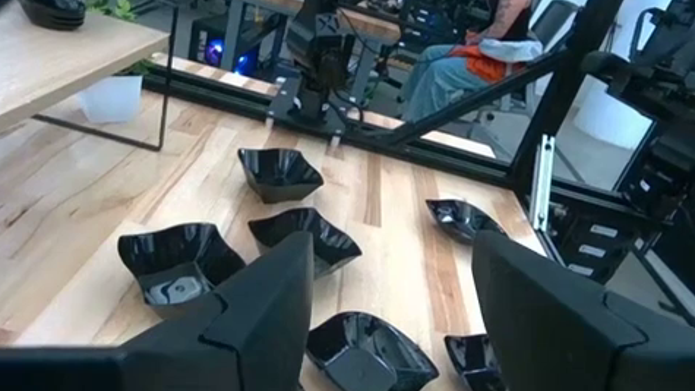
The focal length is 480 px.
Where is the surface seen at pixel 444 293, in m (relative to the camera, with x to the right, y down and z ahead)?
(0.103, 0.104, 0.510)

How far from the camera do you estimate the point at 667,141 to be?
2.419 feet

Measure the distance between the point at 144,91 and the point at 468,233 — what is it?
54.1 cm

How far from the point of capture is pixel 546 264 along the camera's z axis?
0.09 metres

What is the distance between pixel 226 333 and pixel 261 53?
3.16 meters

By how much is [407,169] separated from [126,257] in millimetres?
469

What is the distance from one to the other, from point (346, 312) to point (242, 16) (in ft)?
6.37

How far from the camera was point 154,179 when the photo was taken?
55.1 cm

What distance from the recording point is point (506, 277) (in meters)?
0.09

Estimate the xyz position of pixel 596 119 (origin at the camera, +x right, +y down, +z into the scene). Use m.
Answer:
(1.907, -0.584, 3.572)

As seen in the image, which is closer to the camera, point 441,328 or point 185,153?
point 441,328

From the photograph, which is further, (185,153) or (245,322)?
(185,153)

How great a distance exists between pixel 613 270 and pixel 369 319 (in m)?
0.63

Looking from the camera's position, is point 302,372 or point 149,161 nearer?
point 302,372

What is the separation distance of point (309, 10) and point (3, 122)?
0.46 m

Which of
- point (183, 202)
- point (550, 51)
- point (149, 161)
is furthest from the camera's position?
point (550, 51)

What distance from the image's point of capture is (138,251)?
1.330ft

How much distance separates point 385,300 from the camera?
0.48 m

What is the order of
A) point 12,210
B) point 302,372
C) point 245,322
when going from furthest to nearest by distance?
1. point 12,210
2. point 302,372
3. point 245,322

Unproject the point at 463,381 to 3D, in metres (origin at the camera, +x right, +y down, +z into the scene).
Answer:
(0.099, 0.158, 0.409)

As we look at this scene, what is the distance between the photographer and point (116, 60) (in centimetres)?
42.6

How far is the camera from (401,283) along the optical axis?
0.51 meters

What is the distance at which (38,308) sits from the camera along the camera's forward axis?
0.36 meters
